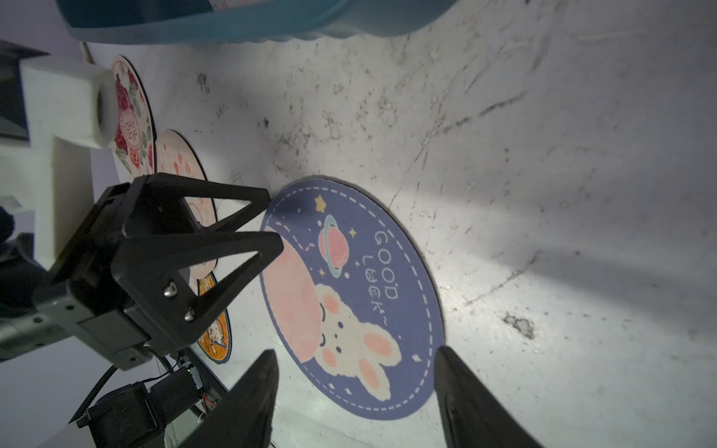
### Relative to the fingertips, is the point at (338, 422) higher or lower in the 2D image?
The point at (338, 422) is lower in the 2D image.

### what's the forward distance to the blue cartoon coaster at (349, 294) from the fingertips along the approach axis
7.8 cm more.

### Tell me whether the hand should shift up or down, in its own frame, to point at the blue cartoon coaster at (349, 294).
It's down.

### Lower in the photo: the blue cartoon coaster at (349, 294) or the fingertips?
In the photo, the fingertips appear lower than the blue cartoon coaster at (349, 294).

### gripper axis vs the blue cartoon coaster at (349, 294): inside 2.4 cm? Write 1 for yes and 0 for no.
0

